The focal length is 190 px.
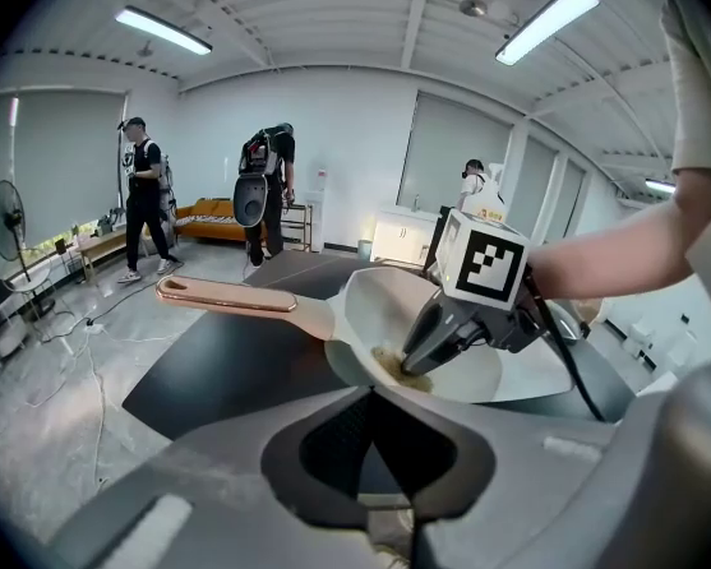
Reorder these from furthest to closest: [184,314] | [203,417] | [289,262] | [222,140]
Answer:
[222,140], [184,314], [289,262], [203,417]

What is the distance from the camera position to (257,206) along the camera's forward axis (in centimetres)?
141.0

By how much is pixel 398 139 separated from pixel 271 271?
264.9 cm

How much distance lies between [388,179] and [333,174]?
741 millimetres

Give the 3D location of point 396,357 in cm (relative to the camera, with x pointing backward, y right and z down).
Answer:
(-23.1, 5.1, 9.3)

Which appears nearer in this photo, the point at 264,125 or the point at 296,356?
the point at 296,356

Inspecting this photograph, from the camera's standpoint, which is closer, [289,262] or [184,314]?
[289,262]

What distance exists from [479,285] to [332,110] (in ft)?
9.766

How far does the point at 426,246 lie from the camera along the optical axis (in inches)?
91.23

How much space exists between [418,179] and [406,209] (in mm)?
507

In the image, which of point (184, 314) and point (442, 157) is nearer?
point (184, 314)

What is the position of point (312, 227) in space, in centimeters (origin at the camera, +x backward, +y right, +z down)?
(-251.6, -58.5, -76.5)

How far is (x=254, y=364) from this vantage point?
0.204m

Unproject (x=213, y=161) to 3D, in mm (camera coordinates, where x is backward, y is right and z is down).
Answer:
(-2392, -2266, -1960)

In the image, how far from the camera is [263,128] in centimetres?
216.0

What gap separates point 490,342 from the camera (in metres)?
0.159

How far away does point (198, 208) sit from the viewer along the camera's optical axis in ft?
8.360

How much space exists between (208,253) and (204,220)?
0.584 meters

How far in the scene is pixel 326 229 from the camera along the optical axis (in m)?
2.762

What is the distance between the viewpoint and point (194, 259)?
2051mm

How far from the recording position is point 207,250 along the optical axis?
7.626ft

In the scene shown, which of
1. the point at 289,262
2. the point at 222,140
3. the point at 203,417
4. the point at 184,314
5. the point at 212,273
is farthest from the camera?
the point at 222,140

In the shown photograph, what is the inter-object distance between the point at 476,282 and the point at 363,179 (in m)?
2.672
